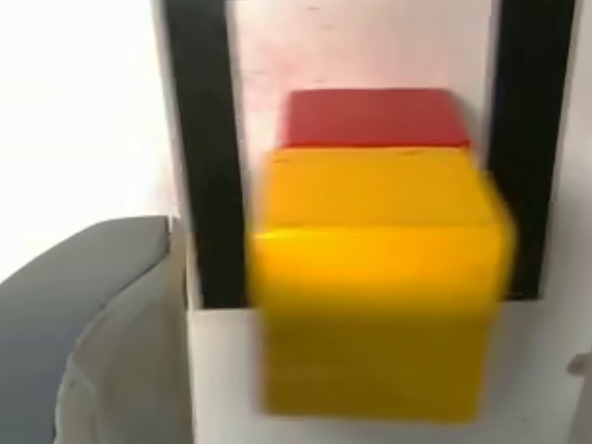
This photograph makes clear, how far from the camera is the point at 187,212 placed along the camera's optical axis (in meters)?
0.214

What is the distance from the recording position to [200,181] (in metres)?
0.210

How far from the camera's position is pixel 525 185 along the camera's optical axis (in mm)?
210

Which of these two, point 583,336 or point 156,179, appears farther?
point 583,336

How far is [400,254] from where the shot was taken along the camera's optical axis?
0.417ft

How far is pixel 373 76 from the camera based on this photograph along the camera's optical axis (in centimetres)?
19.7

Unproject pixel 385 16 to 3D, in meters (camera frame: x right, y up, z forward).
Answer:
(0.020, 0.048, 0.191)

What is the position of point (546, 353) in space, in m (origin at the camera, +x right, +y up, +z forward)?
(0.072, -0.039, 0.232)

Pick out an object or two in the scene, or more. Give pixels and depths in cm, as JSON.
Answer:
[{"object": "red cube", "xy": [377, 119], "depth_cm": 17.7}, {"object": "yellow cube", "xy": [381, 285], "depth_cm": 12.8}]

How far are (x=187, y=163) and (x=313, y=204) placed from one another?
80 mm

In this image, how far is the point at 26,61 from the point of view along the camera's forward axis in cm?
19.5

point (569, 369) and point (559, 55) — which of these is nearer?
point (559, 55)

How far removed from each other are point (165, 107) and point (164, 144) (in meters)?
0.010

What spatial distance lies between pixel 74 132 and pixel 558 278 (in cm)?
13.9

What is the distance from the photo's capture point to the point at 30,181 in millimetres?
210

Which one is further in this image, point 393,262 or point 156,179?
point 156,179

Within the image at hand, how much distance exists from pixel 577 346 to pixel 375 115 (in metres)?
0.102

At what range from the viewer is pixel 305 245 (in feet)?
0.417
